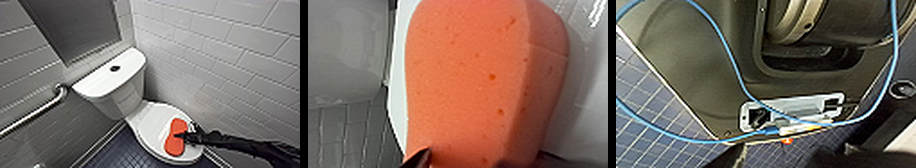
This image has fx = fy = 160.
> Ranking the point at (335, 36) and the point at (364, 116) by distance from the camera, which comes out farther? Answer in a sentence.
The point at (364, 116) is farther.
> Where along the depth axis is the point at (324, 159), counting from the camera? Tell me briefly.
615 mm or so.
> Let me know the depth of the point at (351, 122). Answer in a sentence.
I'd say 630 mm.
> Depth reading at the point at (349, 113)? Tell me briefly.
Roughly 615 mm.
